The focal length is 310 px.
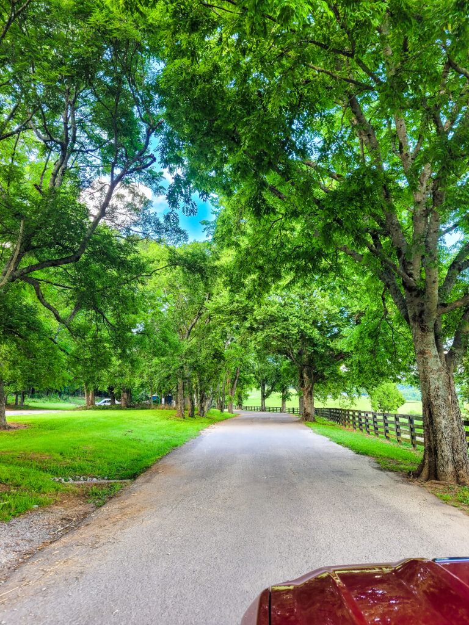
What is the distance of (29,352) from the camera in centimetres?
864

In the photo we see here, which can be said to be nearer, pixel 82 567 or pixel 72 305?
pixel 82 567

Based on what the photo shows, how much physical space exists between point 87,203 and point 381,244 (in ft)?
26.1

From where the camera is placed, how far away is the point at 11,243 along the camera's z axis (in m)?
7.39

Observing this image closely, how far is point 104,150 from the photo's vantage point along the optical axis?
876 cm

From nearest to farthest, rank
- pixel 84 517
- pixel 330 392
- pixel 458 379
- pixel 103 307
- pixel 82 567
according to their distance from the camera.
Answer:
1. pixel 82 567
2. pixel 84 517
3. pixel 103 307
4. pixel 458 379
5. pixel 330 392

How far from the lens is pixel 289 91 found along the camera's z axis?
5473mm

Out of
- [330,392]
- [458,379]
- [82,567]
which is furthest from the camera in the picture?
[330,392]

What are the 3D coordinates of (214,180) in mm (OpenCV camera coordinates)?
(-518, -3438, 8031)

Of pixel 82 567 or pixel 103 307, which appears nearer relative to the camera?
pixel 82 567

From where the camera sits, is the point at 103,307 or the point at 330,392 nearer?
the point at 103,307

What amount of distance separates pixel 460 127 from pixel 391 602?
6381mm

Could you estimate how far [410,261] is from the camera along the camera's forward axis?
24.9 ft

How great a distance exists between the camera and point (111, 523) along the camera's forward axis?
442 centimetres

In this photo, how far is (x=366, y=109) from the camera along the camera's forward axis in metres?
9.34

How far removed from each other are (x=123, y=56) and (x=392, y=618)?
946 cm

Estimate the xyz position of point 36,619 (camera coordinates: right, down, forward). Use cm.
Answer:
(-160, 249, 249)

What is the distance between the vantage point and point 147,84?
25.3ft

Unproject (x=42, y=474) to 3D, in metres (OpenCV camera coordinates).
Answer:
(-4.04, 3.41, 6.46)

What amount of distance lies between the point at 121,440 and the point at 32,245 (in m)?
7.69

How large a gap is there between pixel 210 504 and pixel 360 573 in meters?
4.30

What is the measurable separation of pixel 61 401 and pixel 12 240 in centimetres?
4991

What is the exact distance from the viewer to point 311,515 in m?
4.77
